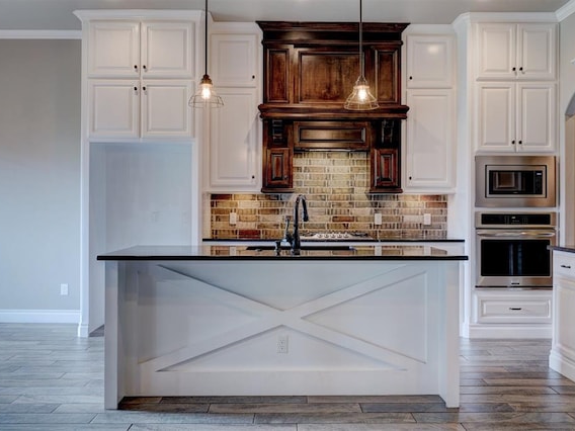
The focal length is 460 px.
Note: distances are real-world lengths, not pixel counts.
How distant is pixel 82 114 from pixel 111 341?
2.63 meters

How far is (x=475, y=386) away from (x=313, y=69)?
3.33m

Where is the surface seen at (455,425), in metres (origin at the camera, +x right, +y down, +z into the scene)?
(0.95, 1.19, 2.59)

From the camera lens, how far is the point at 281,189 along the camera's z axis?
4829mm

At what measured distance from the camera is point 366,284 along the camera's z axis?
2893mm

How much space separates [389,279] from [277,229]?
237 cm

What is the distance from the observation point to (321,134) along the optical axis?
4.79m

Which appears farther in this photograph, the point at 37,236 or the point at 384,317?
the point at 37,236

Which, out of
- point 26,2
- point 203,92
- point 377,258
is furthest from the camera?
point 26,2

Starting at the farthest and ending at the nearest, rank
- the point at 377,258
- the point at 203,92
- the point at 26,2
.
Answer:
the point at 26,2 → the point at 203,92 → the point at 377,258

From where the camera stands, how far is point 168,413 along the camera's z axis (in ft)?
8.98

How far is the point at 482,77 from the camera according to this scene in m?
4.56

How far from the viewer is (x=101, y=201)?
15.9 ft

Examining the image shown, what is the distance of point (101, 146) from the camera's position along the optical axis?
4.68 m

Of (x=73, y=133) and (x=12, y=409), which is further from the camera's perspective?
(x=73, y=133)

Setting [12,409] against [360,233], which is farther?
[360,233]

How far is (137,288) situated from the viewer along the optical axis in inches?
115

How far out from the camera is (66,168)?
498 centimetres

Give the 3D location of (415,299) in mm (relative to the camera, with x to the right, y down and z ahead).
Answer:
(817, 539, 2925)

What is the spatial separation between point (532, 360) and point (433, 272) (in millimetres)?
1639

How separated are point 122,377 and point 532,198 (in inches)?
158

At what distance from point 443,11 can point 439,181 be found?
1.67 meters

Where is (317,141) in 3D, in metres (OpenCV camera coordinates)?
(0.31, -0.77, 4.79)
